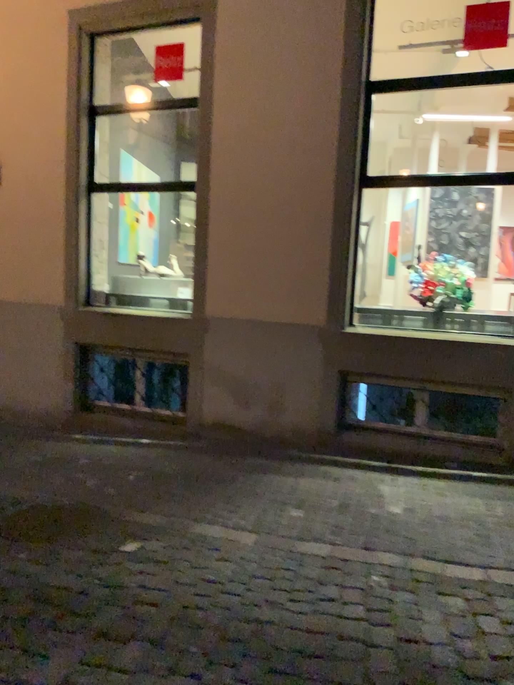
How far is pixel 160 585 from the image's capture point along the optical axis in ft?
9.49

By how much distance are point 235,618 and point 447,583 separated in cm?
114

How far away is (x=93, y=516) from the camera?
3.93 metres

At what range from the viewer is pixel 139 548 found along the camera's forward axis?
3369 millimetres

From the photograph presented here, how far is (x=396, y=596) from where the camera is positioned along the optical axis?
2.81 metres

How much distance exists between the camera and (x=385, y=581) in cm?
298

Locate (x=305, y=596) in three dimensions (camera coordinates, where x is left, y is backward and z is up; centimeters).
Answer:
(-24, -280, -129)

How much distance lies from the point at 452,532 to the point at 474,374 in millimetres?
1738

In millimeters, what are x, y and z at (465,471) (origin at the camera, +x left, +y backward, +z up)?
(-1734, -4699, -1124)

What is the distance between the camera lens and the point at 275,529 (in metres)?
3.63

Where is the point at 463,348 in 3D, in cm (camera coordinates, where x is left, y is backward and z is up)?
(-178, -488, -11)

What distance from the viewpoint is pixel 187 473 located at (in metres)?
4.84

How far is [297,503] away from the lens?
4078mm

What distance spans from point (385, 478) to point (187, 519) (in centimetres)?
166

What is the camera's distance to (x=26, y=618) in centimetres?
260
